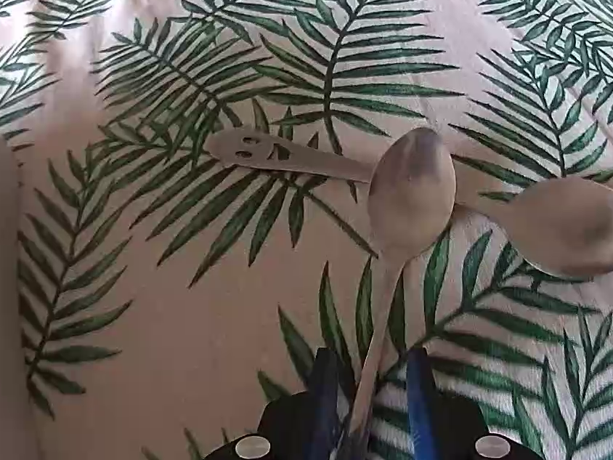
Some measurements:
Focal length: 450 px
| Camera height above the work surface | 133 millimetres |
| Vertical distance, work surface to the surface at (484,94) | 0 millimetres |
